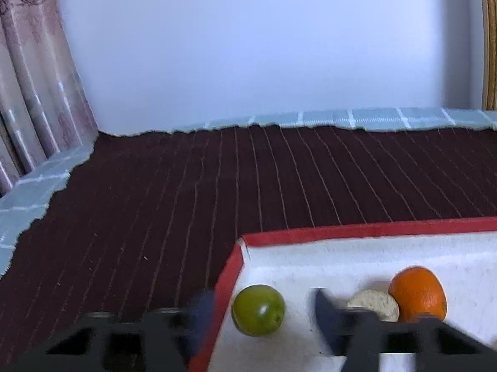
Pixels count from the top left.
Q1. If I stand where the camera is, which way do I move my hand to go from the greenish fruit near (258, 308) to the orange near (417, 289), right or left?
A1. right

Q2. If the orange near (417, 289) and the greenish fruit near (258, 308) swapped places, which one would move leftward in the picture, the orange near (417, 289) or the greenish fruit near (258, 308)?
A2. the orange

